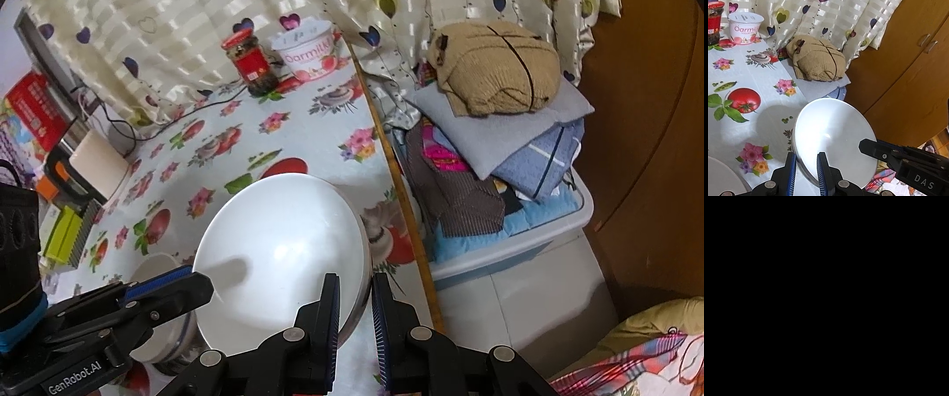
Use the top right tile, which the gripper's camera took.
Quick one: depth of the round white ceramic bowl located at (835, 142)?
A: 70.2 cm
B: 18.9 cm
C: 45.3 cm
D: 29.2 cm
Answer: B
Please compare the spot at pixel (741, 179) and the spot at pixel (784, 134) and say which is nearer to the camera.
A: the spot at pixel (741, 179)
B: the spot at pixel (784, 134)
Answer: A
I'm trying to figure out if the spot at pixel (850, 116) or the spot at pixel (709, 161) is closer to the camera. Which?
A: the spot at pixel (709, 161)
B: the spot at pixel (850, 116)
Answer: A
